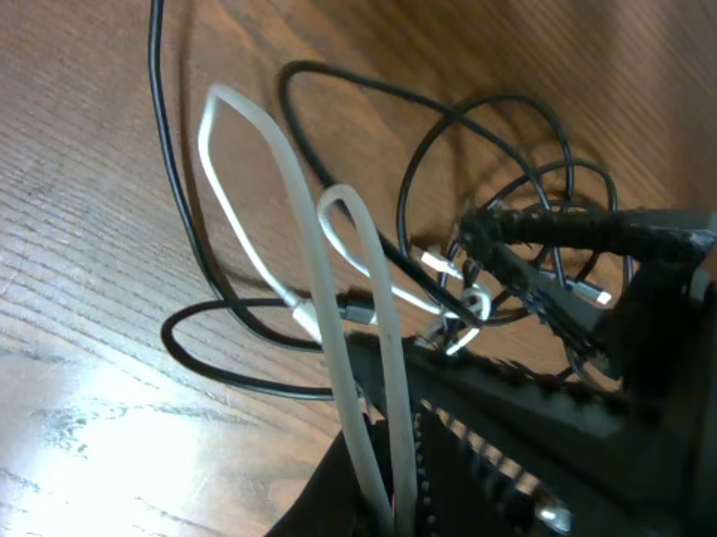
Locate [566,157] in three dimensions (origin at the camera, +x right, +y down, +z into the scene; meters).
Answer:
(0.136, -0.073, 0.306)

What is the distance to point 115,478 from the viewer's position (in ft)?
0.915

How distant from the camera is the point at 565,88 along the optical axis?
0.295 m

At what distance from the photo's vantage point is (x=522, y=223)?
15.9 cm

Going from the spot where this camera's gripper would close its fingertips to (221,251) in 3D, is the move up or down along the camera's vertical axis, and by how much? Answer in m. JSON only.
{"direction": "up", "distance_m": 0.043}

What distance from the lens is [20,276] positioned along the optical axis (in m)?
0.241

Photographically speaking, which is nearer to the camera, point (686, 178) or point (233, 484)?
point (233, 484)

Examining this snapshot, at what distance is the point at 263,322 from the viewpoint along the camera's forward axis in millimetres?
279

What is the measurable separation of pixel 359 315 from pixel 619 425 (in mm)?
189

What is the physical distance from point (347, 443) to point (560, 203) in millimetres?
283

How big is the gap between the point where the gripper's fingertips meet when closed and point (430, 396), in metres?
0.019

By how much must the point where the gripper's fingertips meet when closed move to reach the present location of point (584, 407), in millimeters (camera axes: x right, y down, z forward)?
(38, -7, -4)

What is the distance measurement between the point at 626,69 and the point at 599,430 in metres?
0.300

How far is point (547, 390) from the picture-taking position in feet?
0.315

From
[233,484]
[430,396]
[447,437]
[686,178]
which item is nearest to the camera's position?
[447,437]

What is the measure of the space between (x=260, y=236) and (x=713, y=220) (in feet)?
0.674

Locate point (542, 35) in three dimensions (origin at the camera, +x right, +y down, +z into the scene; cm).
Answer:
(11.1, -14.0, 28.2)

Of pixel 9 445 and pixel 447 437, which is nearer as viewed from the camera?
pixel 447 437

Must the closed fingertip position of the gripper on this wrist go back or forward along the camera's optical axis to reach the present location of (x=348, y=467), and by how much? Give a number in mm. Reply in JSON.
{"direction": "back", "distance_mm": 24}

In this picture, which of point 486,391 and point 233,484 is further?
point 233,484

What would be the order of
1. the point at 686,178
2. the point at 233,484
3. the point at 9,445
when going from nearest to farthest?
1. the point at 9,445
2. the point at 233,484
3. the point at 686,178

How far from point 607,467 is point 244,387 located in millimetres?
235

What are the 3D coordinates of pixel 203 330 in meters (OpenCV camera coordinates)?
(-0.084, 0.034, 0.271)

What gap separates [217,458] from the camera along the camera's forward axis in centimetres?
29.3

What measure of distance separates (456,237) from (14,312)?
0.775 ft

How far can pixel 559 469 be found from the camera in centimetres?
8.4

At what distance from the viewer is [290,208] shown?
0.267 meters
